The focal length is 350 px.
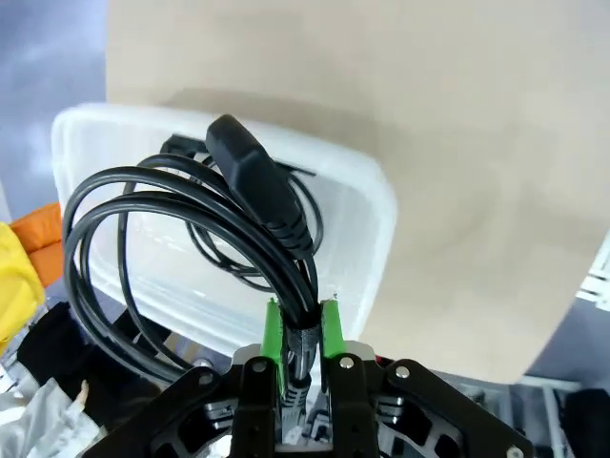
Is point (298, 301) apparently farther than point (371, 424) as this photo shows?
Yes

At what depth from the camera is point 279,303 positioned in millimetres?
139

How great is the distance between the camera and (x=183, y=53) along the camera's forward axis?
0.313 meters

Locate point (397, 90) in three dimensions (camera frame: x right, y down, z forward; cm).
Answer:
(8.0, -12.5, 27.2)

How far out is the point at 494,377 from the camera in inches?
14.87

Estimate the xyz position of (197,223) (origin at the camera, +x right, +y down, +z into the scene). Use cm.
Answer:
(-3.9, -0.4, 12.2)

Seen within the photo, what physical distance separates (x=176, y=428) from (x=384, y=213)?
0.559 ft

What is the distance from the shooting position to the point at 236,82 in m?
0.313

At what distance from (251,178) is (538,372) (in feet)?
6.010

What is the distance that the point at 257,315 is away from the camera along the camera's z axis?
356 millimetres

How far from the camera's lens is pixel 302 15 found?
0.865 ft

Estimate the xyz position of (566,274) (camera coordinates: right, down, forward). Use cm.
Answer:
(27.7, 4.1, 29.0)

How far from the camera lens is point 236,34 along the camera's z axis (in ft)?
0.947

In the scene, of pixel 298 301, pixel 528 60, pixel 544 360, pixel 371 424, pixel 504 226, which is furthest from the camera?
pixel 544 360

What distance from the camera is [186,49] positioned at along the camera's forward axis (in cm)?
30.9

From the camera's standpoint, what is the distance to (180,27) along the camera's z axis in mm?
299

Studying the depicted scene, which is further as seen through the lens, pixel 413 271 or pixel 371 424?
pixel 413 271

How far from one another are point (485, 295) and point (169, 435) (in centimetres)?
34.4

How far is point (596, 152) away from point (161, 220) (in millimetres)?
489

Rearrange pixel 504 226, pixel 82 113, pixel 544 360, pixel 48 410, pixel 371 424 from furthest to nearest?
1. pixel 544 360
2. pixel 48 410
3. pixel 504 226
4. pixel 82 113
5. pixel 371 424

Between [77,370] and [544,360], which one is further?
[544,360]

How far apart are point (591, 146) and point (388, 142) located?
0.198m

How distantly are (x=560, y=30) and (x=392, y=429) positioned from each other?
1.041 feet
